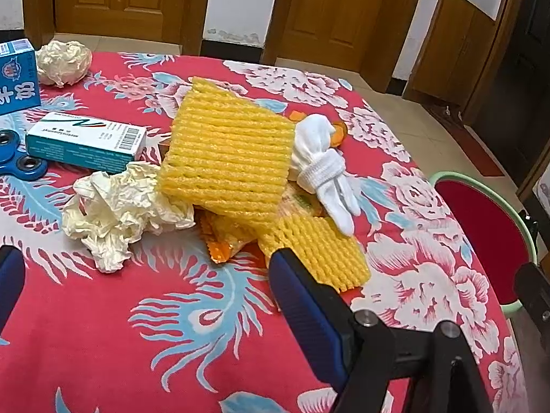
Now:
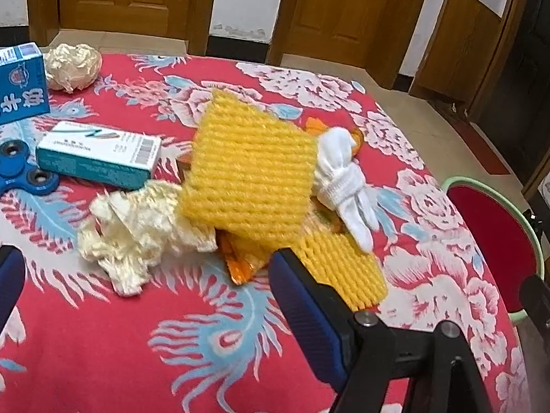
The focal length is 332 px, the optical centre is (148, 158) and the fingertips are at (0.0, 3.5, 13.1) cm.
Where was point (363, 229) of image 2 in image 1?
[344, 213]
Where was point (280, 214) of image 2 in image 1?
[256, 193]
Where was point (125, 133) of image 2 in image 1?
[111, 123]
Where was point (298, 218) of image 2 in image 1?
[275, 198]
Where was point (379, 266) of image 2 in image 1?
[361, 251]
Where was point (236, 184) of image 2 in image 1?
[212, 162]
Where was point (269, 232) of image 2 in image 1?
[245, 210]
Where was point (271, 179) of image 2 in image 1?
[247, 159]
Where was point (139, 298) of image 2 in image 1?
[120, 274]
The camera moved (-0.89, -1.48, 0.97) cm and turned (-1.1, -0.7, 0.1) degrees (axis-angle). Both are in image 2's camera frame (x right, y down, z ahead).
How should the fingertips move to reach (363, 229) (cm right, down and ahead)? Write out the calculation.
In image 1: (344, 213)
Lens distortion: too large to triangulate
Estimated depth ≈ 19.0 cm
Right of the camera ≈ 14.8 cm
Down from the camera ≈ 4.8 cm
From the fingertips = (right, down, depth) - fingertips = (14.8, 4.8, 19.0) - (0.0, 3.5, 13.1) = (14.8, 1.3, 5.9) cm
Is that point where the fingertips would close? no
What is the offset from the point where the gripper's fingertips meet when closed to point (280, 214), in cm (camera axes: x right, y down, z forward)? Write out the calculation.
In image 1: (256, 193)
Lens distortion: too large to triangulate
Estimated depth ≈ 17.2 cm
Right of the camera ≈ 7.3 cm
Down from the camera ≈ 3.1 cm
From the fingertips = (right, down, depth) - fingertips = (7.3, 3.1, 17.2) - (0.0, 3.5, 13.1) = (7.3, -0.4, 4.1) cm
Is that point where the fingertips would close? no
